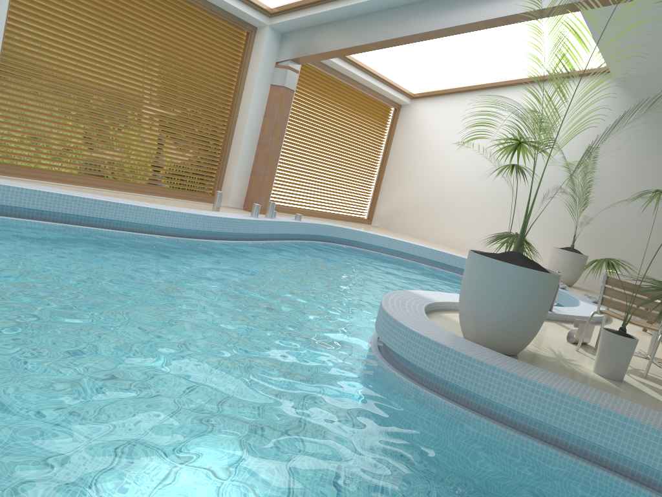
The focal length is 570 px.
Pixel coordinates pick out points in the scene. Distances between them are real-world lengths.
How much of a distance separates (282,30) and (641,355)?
286 inches

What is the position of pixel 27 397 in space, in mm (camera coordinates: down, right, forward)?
(615, -1258, 2376)

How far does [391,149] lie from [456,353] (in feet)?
36.1

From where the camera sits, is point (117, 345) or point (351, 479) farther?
point (117, 345)

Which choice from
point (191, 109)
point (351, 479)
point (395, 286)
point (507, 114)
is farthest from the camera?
point (507, 114)

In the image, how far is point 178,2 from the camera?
8427 mm

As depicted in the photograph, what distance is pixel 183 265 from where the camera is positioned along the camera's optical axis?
5596mm

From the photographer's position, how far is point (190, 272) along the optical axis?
5.39 m

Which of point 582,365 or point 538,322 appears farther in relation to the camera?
point 582,365

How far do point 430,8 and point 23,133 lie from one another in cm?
573

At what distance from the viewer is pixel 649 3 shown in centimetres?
809

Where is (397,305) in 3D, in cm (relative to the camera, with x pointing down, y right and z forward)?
(44, 52, 448)

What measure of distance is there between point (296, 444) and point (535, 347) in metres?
2.69

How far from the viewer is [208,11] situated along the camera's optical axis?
28.3 feet

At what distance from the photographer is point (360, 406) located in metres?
3.16

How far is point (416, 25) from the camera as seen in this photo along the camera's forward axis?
8310 mm

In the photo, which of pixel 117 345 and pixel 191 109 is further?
pixel 191 109

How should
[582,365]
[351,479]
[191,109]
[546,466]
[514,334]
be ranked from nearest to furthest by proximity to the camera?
1. [351,479]
2. [546,466]
3. [514,334]
4. [582,365]
5. [191,109]

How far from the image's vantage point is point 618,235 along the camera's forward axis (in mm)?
11249

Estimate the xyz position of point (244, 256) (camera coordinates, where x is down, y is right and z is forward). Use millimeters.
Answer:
(98, -1045, 6941)

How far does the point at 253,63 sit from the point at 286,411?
306 inches

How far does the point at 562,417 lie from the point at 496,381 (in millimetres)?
398

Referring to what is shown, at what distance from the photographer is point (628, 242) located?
11.1 metres
